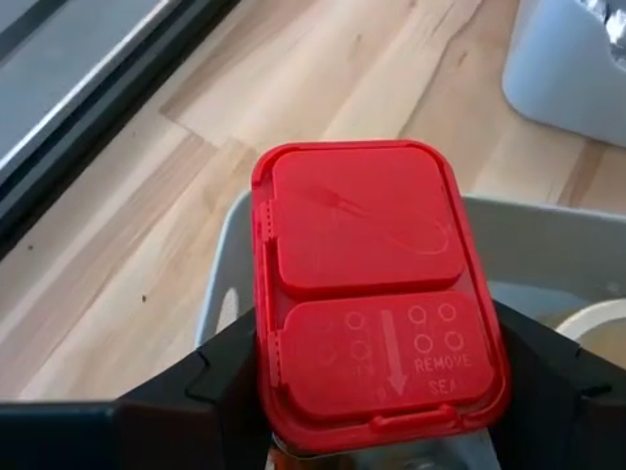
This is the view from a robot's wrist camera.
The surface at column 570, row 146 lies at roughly 23.9 centimetres from the camera.
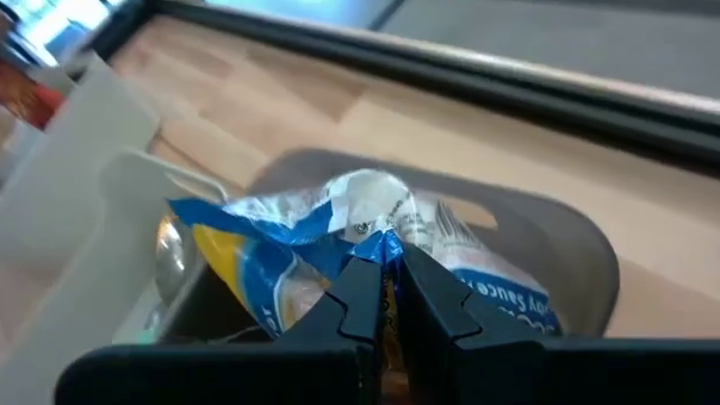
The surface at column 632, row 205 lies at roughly 18.0 centimetres from the camera.
